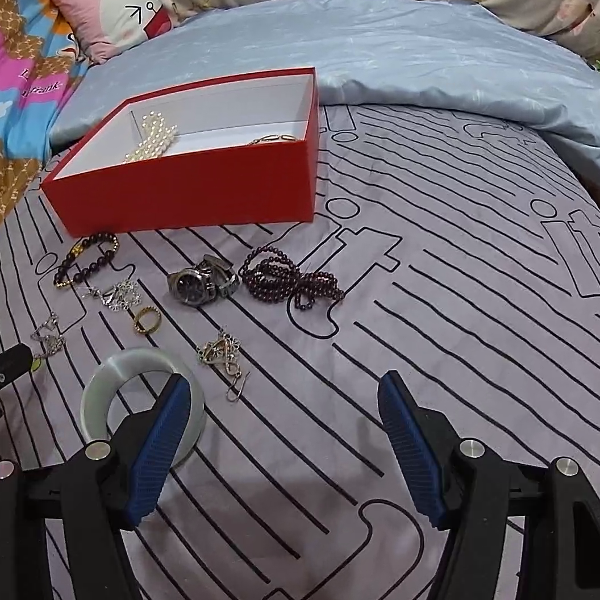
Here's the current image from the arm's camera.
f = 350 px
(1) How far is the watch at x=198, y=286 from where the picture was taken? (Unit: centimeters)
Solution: Around 21.5 centimeters.
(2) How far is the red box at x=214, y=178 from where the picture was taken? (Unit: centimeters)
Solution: Around 22.7 centimeters.
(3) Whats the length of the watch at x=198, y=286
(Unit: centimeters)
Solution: About 4.2 centimeters.
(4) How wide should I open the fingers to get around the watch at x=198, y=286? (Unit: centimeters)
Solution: About 2.4 centimeters across.
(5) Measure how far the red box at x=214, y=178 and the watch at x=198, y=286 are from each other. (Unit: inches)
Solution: 2.9 inches or so.
